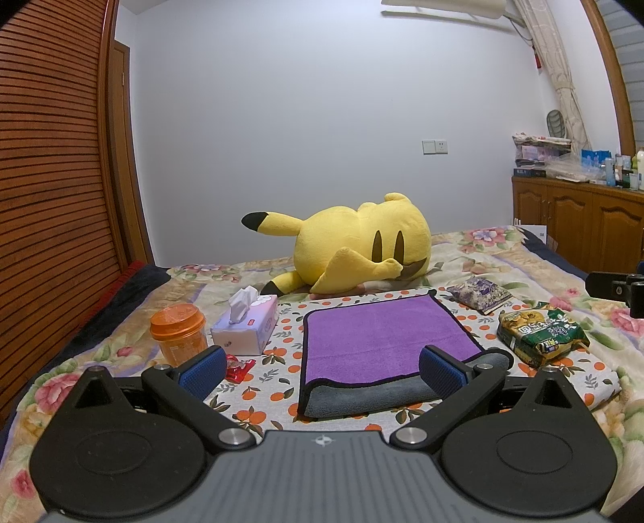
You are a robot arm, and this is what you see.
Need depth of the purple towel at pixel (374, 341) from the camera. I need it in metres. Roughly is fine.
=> about 0.51 metres
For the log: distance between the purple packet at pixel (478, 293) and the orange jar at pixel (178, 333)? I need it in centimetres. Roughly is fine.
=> about 56 centimetres
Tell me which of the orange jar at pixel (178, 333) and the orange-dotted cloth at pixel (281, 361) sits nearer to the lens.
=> the orange jar
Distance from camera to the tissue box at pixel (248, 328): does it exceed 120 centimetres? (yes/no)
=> no
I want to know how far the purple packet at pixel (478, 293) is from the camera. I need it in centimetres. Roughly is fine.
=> about 58 centimetres
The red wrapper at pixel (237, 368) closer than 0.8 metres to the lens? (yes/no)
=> yes
